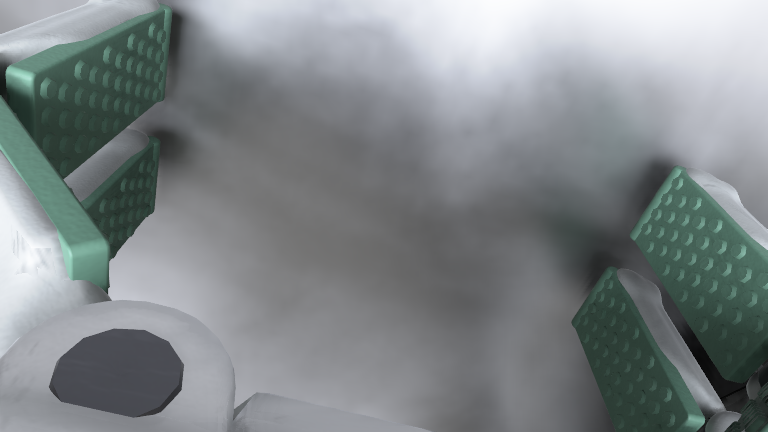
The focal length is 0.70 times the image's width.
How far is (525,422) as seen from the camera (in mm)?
184

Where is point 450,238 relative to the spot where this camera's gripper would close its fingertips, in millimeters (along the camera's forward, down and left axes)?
(17, 13, -13)

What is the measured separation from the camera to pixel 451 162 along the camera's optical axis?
0.13 metres

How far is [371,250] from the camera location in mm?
149

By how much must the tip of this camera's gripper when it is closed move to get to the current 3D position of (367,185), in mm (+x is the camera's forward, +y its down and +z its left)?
(9, -1, 9)

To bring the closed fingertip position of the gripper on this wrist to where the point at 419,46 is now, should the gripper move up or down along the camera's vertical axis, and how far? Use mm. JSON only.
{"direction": "up", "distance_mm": 30}

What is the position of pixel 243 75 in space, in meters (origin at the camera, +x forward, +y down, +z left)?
(0.124, -0.032, 0.032)

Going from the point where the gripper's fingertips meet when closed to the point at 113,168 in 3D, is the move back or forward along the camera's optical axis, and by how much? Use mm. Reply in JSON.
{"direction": "back", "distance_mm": 20}

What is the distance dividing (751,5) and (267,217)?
4.70 inches

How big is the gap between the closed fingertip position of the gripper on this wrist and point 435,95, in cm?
2.3

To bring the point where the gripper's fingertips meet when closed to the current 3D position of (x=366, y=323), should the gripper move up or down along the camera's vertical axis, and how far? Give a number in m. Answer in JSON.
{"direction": "down", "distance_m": 0.039}

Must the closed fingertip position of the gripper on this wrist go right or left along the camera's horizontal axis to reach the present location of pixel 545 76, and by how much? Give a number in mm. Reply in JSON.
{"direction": "right", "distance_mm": 32}

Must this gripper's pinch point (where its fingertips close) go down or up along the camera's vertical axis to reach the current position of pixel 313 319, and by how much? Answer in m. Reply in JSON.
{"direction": "down", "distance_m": 0.038}

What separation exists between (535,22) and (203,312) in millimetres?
121

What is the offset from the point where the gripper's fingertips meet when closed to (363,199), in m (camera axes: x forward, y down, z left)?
(0.011, 0.003, 0.010)

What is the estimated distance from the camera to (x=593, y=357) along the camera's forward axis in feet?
0.44

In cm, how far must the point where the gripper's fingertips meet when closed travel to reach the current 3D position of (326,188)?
2.1

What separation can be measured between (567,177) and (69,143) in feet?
0.35

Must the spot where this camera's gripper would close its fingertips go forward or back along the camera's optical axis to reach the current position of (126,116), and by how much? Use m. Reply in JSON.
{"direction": "back", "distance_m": 0.026}

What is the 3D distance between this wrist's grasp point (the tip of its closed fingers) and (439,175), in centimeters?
1.2
